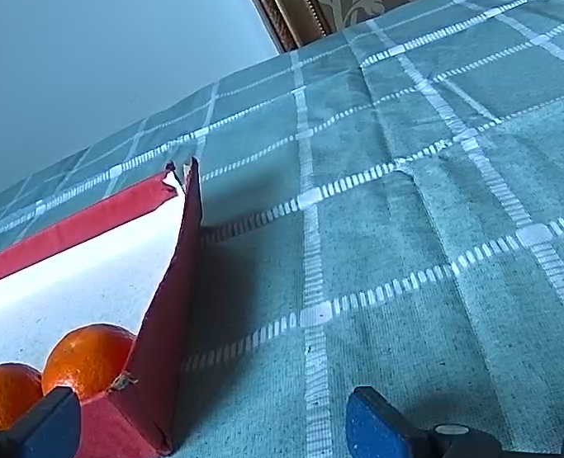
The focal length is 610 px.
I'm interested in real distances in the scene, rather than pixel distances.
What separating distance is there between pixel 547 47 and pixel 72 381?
349 millimetres

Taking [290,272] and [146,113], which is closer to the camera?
[290,272]

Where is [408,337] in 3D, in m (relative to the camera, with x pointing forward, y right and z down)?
(0.204, 0.043, 0.036)

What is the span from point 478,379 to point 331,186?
0.17m

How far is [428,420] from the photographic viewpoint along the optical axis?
16.9 centimetres

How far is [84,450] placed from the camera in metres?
0.20

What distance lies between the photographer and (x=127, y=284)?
332 mm

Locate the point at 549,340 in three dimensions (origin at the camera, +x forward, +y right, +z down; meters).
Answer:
(0.175, 0.082, 0.033)

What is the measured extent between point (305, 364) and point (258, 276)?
0.08 m

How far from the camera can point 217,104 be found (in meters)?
0.60

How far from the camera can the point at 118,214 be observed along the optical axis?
36.7 cm

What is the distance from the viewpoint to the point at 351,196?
0.31 m

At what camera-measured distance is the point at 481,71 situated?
1.256 ft

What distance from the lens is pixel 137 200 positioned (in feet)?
1.19

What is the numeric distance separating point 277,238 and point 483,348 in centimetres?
14.3

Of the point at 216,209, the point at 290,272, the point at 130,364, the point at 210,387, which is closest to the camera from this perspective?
the point at 130,364

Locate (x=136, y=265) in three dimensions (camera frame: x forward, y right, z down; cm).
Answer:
(34.5, -8.2, 2.0)

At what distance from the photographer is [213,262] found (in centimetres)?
31.5

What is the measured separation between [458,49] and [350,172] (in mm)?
176

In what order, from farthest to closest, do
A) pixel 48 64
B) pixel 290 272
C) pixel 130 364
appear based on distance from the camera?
pixel 48 64
pixel 290 272
pixel 130 364

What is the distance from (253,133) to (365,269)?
24.9 cm

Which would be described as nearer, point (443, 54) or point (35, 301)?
point (35, 301)

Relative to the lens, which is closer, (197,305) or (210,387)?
(210,387)
